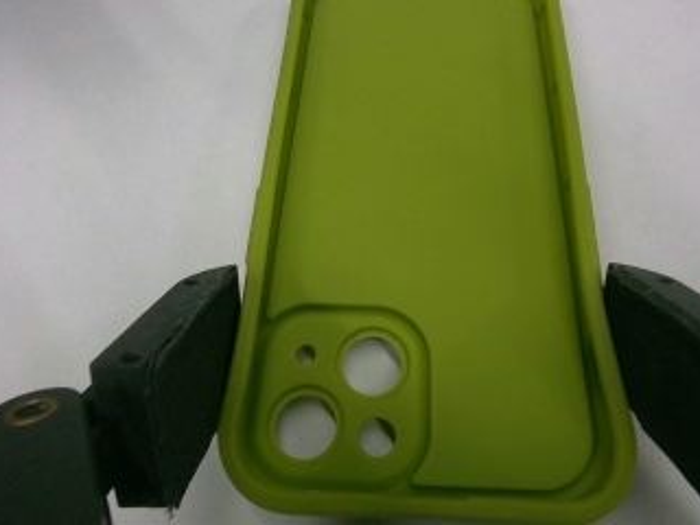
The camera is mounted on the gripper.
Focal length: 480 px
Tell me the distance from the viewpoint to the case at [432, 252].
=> The case at [432, 252] lies at roughly 10 cm from the camera.
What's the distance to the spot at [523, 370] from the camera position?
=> The distance between the camera and the spot at [523, 370] comes out to 9 cm.
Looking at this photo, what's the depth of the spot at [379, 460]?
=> Judging by eye, the spot at [379, 460] is 8 cm from the camera.
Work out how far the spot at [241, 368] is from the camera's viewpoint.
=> Relative to the camera, the spot at [241, 368] sits at a depth of 9 cm.
